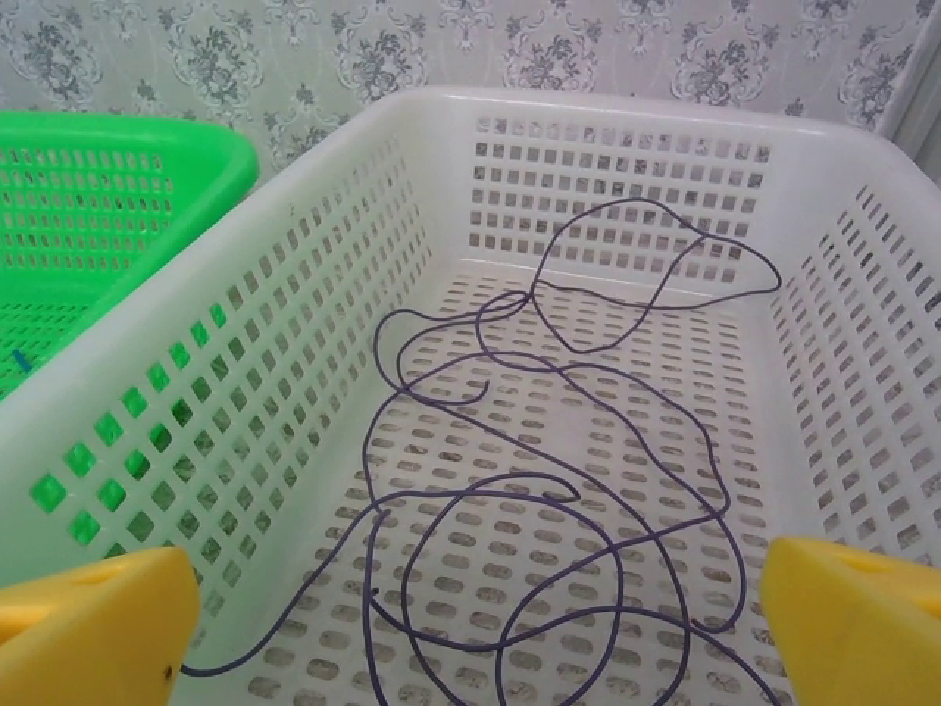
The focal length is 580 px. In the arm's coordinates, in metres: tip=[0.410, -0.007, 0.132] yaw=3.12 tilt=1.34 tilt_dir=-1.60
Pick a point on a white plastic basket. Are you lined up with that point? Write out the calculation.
White plastic basket: pixel (632, 111)
Going straight down, the gripper lands: below the picture
Error right in the picture ≈ 0.085 m
Error up in the picture ≈ 0.261 m
Picture right, in the arm's axes = (cos(yaw), sin(yaw)) = (cos(3.12), sin(3.12)) = (-1.000, 0.022)
Picture up, in the arm's axes = (-sin(yaw), cos(yaw)) = (-0.022, -1.000)
Move = error right × picture right + error up × picture up = 0.085 × (-1.000, 0.022) + 0.261 × (-0.022, -1.000) = (-0.091, -0.259) m
Goal = tip + move = (0.410, -0.007) + (-0.091, -0.259) = (0.319, -0.266) m
Length of the move = √((-0.091)² + (-0.259)²) = 0.275 m
Lined up (within 0.02 m)? 0.275 ≥ 0.02, so no
